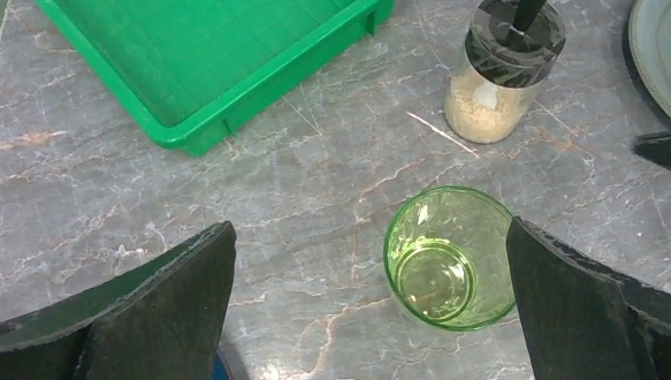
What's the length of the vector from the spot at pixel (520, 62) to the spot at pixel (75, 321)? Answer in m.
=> Somewhere around 0.284 meters.
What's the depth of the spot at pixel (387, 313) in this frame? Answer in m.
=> About 0.354 meters from the camera.
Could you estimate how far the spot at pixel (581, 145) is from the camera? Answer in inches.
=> Depth: 15.6 inches.
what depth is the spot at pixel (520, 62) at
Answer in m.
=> Looks like 0.297 meters.
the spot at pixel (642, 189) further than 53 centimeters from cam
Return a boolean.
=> False
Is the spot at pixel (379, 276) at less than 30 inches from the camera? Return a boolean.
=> True
